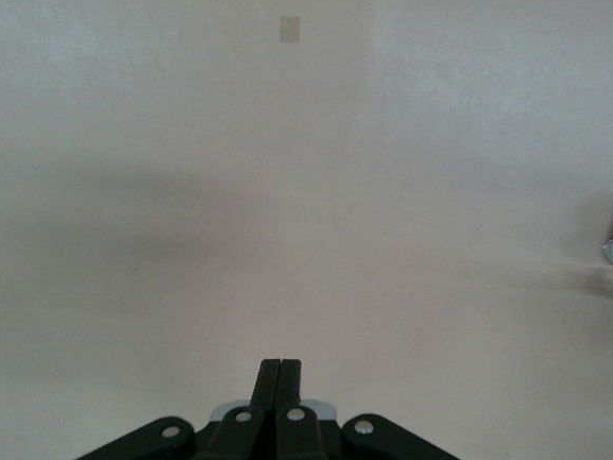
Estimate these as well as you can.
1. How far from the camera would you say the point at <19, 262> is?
580 mm
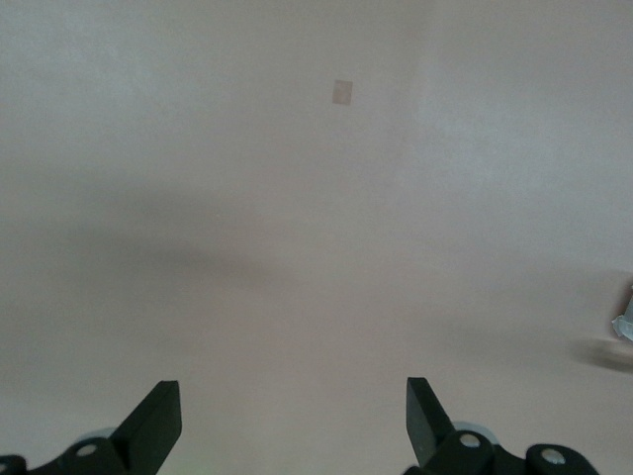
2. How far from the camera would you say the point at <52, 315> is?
552 mm
